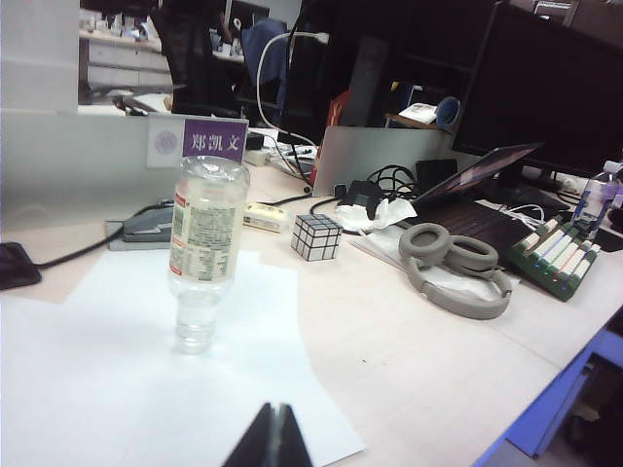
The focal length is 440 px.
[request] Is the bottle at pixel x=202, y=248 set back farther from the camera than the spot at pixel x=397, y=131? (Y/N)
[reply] N
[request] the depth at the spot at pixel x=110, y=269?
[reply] 57.2cm
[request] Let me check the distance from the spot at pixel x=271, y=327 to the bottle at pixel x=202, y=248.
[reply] 17.2cm
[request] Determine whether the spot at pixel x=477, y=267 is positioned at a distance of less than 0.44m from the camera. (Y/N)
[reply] N
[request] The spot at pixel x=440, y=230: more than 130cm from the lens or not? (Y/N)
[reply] N
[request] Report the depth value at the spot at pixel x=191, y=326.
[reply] 44.6cm
